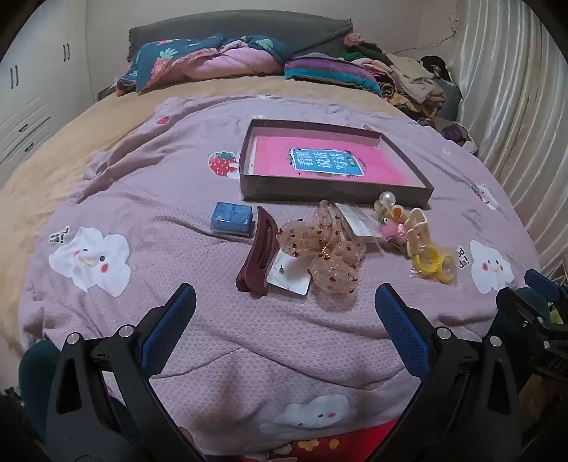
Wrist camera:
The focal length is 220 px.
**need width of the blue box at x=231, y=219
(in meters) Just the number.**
0.045

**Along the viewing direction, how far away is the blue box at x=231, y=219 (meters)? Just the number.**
0.230

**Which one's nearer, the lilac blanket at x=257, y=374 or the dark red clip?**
lilac blanket

